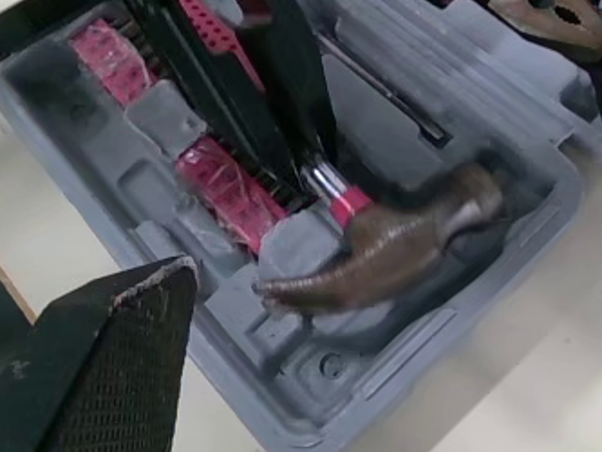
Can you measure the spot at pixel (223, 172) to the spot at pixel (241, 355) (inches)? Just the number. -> 2.4
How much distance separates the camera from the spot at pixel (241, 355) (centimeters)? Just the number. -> 21.5
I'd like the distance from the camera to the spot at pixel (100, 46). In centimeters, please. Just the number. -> 27.7
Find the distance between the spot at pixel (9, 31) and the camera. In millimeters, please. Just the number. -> 193
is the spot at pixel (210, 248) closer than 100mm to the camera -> No.
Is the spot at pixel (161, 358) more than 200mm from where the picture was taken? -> No.
